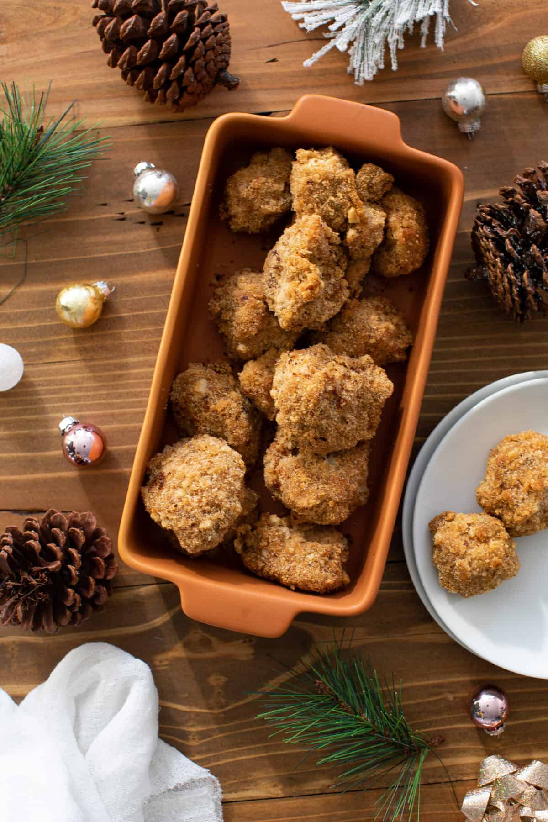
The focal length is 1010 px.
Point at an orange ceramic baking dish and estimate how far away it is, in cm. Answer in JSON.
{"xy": [200, 342], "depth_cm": 62.3}
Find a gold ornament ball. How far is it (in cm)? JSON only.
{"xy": [82, 302], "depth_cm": 60.9}
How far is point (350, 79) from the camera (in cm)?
62.4
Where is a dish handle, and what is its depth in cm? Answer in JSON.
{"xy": [345, 116], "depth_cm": 56.8}
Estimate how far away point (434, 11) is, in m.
0.60
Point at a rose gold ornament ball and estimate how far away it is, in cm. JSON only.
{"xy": [489, 708], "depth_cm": 62.4}
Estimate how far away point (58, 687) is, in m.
0.63
